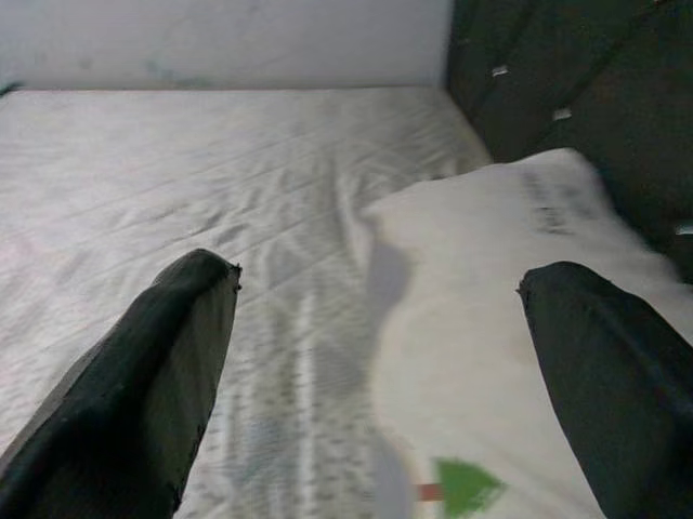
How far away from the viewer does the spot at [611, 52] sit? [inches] 20.4 inches.
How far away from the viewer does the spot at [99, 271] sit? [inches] 24.8 inches.
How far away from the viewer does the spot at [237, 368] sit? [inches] 19.7 inches.
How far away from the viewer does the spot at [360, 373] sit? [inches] 19.7 inches.
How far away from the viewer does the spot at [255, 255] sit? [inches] 25.9 inches.
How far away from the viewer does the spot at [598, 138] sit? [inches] 21.5 inches.
